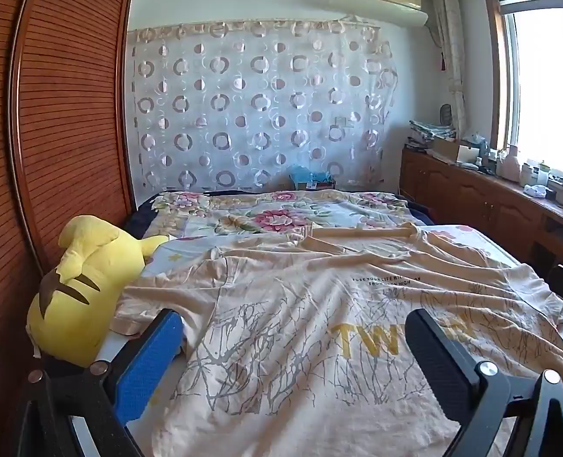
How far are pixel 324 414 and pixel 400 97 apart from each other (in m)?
2.486

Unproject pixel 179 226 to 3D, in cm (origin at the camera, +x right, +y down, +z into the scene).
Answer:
(-44.6, -1.0, 110.6)

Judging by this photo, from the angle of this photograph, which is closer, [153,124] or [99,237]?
[99,237]

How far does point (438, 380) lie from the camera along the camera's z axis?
65 mm

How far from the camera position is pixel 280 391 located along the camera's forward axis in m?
0.203

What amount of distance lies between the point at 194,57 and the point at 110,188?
1370 mm

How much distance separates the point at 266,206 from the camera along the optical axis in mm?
1390

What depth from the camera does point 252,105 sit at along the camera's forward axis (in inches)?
76.96

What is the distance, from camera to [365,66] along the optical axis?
1861mm

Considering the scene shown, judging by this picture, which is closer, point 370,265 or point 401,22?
point 370,265

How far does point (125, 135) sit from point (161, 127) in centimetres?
90.1

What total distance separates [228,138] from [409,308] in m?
2.022

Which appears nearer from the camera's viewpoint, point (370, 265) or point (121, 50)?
point (370, 265)

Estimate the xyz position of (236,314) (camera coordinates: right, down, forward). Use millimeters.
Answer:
(-52, 99, 292)

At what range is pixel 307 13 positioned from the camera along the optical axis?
1.671m

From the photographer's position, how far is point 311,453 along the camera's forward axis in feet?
0.478

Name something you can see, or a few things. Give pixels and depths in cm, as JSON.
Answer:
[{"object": "beige T-shirt", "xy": [299, 336], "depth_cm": 26.3}, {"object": "bed", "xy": [463, 231], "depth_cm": 49.6}]

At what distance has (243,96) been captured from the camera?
1917 mm
